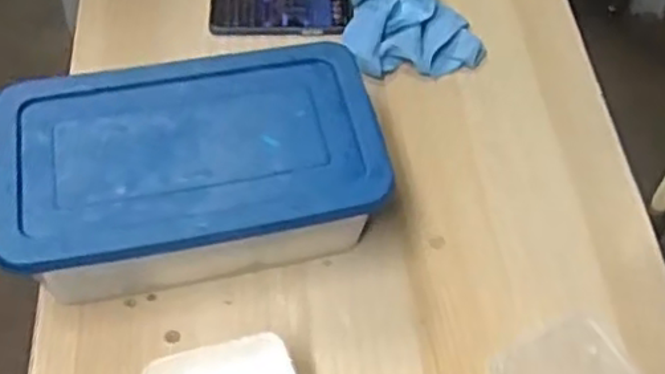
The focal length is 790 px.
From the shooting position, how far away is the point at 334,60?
0.762 meters

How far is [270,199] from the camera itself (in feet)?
2.199

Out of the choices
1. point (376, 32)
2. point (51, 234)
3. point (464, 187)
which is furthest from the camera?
point (376, 32)

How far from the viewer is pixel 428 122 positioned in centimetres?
87.0

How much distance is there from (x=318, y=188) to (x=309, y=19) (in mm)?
328

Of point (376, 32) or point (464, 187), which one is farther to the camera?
point (376, 32)

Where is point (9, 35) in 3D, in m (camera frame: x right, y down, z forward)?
(-0.846, -0.399, 2.084)

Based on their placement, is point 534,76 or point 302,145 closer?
point 302,145

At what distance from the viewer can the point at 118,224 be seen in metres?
0.643

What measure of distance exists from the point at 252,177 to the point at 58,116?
18.4 cm

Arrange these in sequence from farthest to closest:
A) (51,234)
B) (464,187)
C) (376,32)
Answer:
1. (376,32)
2. (464,187)
3. (51,234)

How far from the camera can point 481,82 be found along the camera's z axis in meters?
0.903

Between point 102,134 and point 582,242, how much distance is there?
46.9 centimetres

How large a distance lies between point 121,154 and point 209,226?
0.109 metres

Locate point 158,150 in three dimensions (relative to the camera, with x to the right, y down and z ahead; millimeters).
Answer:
(-152, -32, 691)

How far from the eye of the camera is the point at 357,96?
73.7 centimetres

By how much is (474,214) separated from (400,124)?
0.444ft

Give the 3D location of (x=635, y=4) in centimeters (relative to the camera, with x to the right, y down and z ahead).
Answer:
(77.7, -46.7, 201.1)

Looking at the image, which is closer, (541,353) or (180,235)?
(180,235)

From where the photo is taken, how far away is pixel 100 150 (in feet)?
2.262

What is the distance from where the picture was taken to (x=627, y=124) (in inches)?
74.02

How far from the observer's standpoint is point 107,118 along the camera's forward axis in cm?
70.9

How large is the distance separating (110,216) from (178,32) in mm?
358
